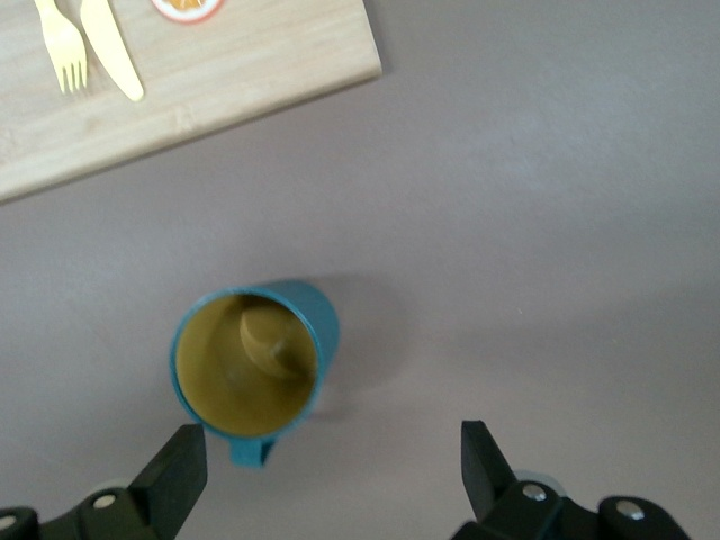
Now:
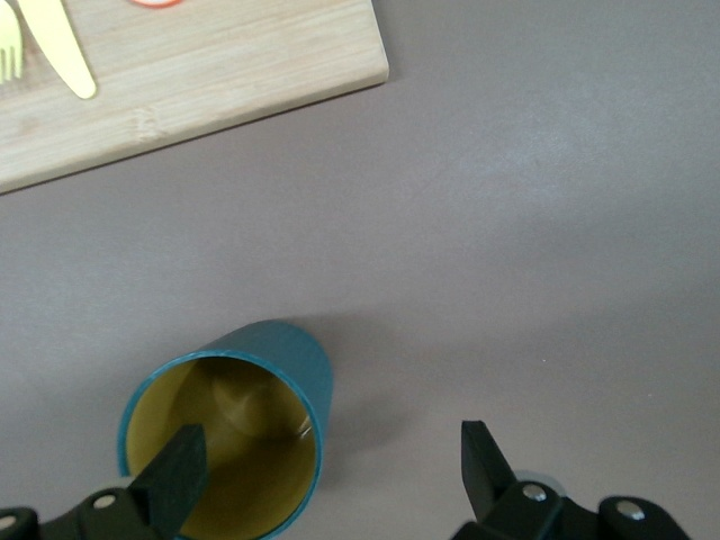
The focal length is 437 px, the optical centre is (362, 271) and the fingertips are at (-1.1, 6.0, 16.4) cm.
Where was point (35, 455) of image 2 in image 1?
[102, 392]
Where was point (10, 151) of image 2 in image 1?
[78, 145]
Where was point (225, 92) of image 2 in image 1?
[246, 90]
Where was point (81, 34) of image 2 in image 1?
[131, 48]
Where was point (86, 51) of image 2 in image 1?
[135, 61]
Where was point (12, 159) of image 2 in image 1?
[79, 151]
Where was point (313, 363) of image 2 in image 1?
[323, 315]
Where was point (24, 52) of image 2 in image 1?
[88, 65]
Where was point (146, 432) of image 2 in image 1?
[191, 362]
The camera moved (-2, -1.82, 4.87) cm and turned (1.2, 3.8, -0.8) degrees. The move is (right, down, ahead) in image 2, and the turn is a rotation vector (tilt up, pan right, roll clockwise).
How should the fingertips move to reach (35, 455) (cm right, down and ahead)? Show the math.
In image 1: (102, 392)
Lens distortion: small
With the camera's turn undone = (102, 392) rotated by (-1.2, -3.8, 0.8) degrees = (57, 403)
Shift in y = 403 − 455 = -52 px
Pixels from centre = 403 − 271 = 132 px
Depth = (focal length × move down − pixels from centre × move ahead) ÷ shift = (437 × (-1.82) − 132 × 4.87) ÷ (-52) = (-795.34 − 642.84) ÷ (-52) = -1438.18 ÷ (-52) = 27.7 cm
Right of the camera ≈ -21.0 cm
Down from the camera ≈ 11.8 cm
From the fingertips = (right, down, depth) − fingertips = (-21.0, 11.8, 27.7) − (-1.1, 6.0, 16.4) = (-19.9, 5.8, 11.3) cm
Is that point where the fingertips would close? no
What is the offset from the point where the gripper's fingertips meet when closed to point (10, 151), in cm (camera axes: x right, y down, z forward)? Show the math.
In image 1: (78, 145)
Lens distortion: small
With the camera's turn undone = (78, 145) rotated by (-1.2, -3.8, 0.8) degrees = (39, 145)
Shift in x = 39 − 10 = 29 px
Pixels from centre = 39 − 362 = -323 px
Depth = (focal length × move right − pixels from centre × move ahead) ÷ shift = (437 × (-2) − (-323) × 4.87) ÷ 29 = (-874 − (-1573.01)) ÷ 29 = 699.01 ÷ 29 = 24.1 cm
Right of the camera ≈ -19.7 cm
Down from the camera ≈ -6.7 cm
From the fingertips = (right, down, depth) − fingertips = (-19.7, -6.7, 24.1) − (-1.1, 6.0, 16.4) = (-18.6, -12.7, 7.7) cm
Is that point where the fingertips would close? no
